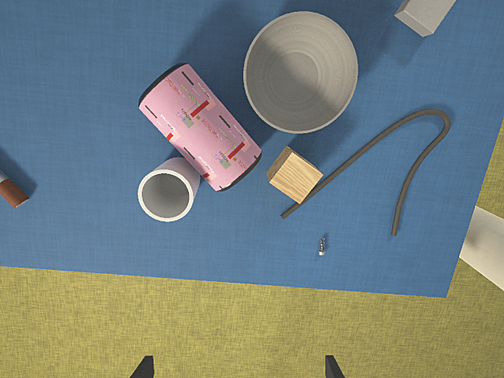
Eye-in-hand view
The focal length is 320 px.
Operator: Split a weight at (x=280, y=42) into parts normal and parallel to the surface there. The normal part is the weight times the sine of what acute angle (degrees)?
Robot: 53
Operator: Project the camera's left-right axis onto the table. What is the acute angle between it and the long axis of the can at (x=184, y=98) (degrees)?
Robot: 50
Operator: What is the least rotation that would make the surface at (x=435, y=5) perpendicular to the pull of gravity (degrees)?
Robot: 0
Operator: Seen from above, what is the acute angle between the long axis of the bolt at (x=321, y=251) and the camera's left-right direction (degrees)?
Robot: 89
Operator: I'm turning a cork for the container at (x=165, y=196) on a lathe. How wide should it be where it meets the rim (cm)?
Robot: 5
